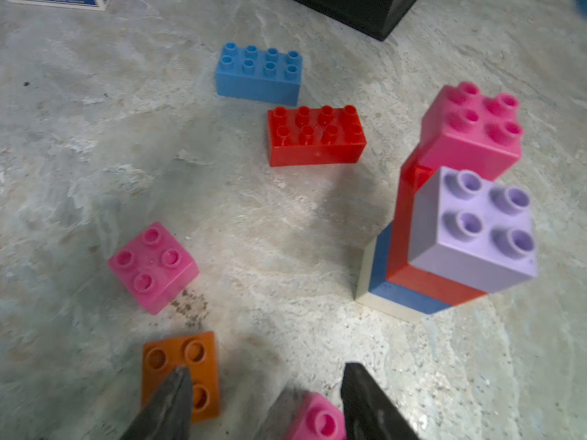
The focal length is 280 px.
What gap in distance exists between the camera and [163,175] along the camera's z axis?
0.177 metres

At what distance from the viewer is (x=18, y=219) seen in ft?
0.492

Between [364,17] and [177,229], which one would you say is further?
[364,17]

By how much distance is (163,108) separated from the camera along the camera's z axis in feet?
0.660

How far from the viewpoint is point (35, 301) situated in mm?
134

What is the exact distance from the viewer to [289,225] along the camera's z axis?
175 mm

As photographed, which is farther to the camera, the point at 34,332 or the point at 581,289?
the point at 581,289

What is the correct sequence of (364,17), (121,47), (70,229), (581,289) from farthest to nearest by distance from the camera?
(364,17) → (121,47) → (581,289) → (70,229)

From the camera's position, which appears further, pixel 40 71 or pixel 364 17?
pixel 364 17

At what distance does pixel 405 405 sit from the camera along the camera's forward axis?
5.62 inches

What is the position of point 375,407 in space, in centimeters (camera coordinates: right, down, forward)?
(2.0, 4.5, 7.5)

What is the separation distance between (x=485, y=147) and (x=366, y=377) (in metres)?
0.093

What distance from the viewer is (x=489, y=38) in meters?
0.300

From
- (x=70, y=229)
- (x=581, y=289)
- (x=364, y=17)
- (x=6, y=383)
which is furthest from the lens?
(x=364, y=17)

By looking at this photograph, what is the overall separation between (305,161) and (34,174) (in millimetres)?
175

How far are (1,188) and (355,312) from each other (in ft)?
0.731

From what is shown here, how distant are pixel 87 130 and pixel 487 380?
0.913 feet

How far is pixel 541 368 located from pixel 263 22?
12.29 inches

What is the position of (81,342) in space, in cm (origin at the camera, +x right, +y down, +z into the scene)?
(-10.5, 5.7, 13.0)

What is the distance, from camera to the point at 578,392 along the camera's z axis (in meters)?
0.160

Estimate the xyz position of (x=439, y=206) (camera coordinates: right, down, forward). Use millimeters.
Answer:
(49, -4, 101)

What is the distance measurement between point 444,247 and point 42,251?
19.5 centimetres

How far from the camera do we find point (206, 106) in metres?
0.208
